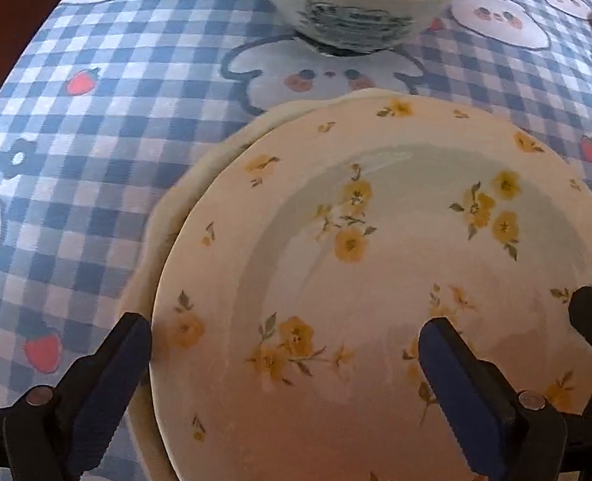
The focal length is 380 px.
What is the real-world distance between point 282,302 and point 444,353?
61 millimetres

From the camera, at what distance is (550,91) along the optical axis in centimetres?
22.6

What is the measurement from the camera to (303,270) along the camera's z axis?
141 mm

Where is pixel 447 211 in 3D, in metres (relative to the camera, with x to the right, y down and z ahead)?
(0.064, -0.011, 0.151)

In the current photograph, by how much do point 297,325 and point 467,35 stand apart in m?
0.246

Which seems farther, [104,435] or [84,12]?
[84,12]

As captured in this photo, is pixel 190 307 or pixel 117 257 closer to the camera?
pixel 190 307

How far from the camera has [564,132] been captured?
213mm

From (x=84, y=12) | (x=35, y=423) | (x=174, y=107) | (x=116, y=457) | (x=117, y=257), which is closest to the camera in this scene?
(x=35, y=423)

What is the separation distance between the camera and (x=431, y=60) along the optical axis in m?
0.223

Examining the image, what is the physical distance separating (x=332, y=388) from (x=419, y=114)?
0.112 m

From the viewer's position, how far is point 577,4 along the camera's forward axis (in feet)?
0.960

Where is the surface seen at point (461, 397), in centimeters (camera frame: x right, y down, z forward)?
(4.1, 3.9, 8.3)

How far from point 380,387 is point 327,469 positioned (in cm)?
3.7

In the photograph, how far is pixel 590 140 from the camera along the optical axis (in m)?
0.213

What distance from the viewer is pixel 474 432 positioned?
2.89 inches

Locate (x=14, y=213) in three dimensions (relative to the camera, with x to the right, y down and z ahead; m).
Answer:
(-0.154, -0.012, 0.169)

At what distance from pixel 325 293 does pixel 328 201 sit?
34 mm

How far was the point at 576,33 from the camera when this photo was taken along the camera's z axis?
26.6 centimetres

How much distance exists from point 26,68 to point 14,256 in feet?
0.481

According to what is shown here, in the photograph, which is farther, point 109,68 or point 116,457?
point 109,68

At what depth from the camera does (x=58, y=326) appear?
152 millimetres

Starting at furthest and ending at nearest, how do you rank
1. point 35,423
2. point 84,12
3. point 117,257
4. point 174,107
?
point 84,12, point 174,107, point 117,257, point 35,423
